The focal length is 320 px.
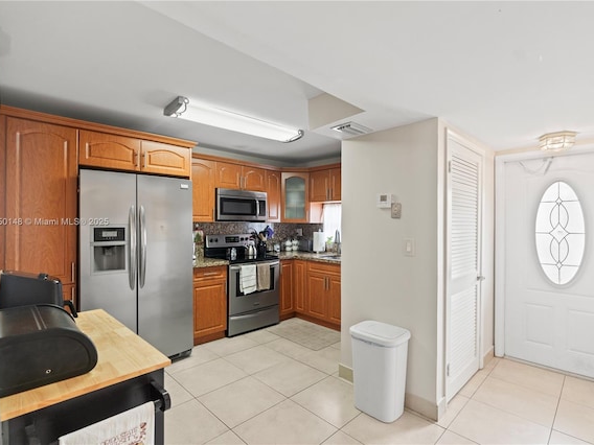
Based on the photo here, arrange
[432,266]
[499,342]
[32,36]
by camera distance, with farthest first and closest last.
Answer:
[499,342]
[432,266]
[32,36]

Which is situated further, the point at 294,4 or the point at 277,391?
the point at 277,391

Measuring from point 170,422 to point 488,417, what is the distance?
7.24 feet

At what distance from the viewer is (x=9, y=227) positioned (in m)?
2.44

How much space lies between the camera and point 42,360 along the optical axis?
3.53 feet

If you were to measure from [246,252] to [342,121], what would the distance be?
2.75 meters

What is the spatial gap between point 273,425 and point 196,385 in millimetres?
880

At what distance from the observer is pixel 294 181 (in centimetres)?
489

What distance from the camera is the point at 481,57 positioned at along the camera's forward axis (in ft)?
4.62

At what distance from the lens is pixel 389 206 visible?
96.3 inches

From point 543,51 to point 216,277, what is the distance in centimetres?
341

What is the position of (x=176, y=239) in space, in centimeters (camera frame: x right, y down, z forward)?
(-119, 17, 321)

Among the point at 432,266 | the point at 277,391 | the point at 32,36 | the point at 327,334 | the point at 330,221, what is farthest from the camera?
the point at 330,221

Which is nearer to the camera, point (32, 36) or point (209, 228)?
point (32, 36)

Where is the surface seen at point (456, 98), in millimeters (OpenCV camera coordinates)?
(958, -743, 1883)

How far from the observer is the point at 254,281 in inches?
158

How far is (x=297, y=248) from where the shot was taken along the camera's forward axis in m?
5.36

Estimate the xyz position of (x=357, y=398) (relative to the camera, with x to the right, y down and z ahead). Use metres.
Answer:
(0.44, 1.29, 2.34)

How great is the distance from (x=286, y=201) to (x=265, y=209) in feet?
1.62

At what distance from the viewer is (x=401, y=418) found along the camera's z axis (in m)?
2.23

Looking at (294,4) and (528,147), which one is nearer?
(294,4)

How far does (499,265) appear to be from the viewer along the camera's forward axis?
3.16m

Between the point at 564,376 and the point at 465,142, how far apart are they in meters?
2.27
